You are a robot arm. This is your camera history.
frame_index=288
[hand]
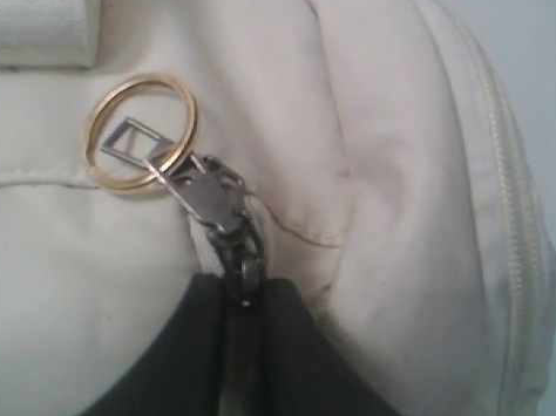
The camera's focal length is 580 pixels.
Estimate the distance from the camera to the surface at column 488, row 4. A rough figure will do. Roughly 34 centimeters.
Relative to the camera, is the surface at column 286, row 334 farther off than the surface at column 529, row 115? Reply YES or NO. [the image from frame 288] NO.
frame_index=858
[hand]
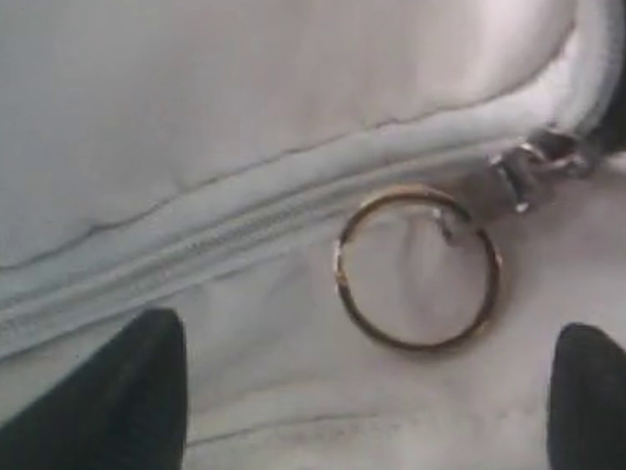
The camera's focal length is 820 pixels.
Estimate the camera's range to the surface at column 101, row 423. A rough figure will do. Roughly 9 centimeters.
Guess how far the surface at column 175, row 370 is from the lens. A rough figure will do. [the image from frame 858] Roughly 11 centimeters.
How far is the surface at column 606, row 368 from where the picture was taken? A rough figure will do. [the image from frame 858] Roughly 10 centimeters.
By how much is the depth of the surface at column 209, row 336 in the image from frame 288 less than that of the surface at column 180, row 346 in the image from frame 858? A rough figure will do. 2 centimeters.
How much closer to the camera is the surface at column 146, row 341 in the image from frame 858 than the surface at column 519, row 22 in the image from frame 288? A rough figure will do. 25 centimeters.
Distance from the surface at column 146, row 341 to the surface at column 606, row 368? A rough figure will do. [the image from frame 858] Roughly 6 centimeters.
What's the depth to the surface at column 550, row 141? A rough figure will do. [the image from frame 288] Roughly 37 centimeters.
